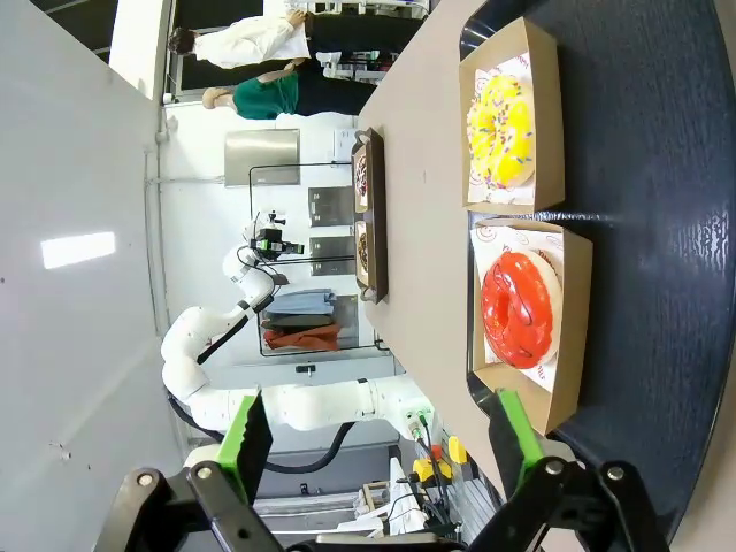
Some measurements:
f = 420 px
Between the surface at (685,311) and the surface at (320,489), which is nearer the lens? The surface at (685,311), I think.
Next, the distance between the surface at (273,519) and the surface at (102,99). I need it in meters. Roughly 4.60 m.
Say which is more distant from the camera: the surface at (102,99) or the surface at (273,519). The more distant is the surface at (273,519).
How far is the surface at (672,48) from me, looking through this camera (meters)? Maybe 0.16 m.
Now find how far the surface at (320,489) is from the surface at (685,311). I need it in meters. roughly 5.06 m
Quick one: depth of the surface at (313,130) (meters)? I'd say 4.46 m.
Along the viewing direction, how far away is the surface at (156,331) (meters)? That's 4.10 m.
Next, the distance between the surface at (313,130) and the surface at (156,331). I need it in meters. About 2.82 m.
